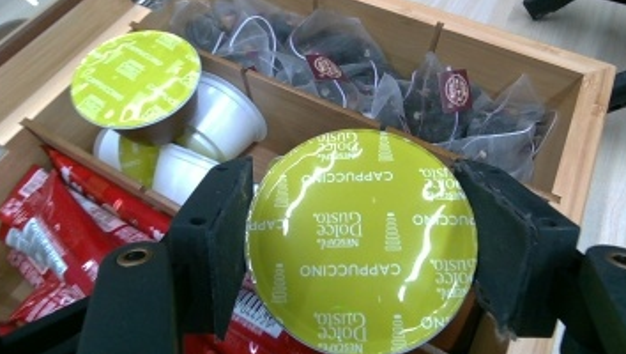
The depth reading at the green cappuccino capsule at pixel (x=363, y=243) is 7.8 cm.
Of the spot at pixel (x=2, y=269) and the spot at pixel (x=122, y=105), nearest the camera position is the spot at pixel (x=122, y=105).
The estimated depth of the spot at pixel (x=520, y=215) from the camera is 7.0 cm.
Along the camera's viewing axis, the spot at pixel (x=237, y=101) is 19.5 cm out.
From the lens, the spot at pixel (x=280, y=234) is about 8.0 cm away.
